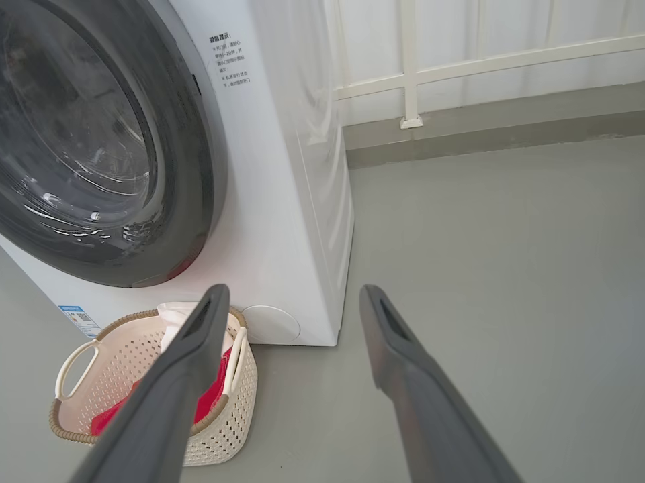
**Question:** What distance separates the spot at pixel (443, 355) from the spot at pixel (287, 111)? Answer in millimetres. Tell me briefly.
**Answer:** From the spot at pixel (443, 355) to the spot at pixel (287, 111) it is 431 millimetres.

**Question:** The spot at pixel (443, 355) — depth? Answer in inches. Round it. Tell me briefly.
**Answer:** The distance from the camera to the spot at pixel (443, 355) is 21 inches.

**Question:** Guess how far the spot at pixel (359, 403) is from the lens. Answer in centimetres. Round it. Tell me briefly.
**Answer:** The camera is separated from the spot at pixel (359, 403) by 50 centimetres.

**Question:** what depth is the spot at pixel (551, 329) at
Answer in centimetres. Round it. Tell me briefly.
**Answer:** The distance from the camera to the spot at pixel (551, 329) is 54 centimetres.

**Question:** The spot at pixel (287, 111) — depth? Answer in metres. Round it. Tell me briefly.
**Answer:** The spot at pixel (287, 111) is at a depth of 0.37 metres.

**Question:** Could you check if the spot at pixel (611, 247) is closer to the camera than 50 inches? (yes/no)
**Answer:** yes

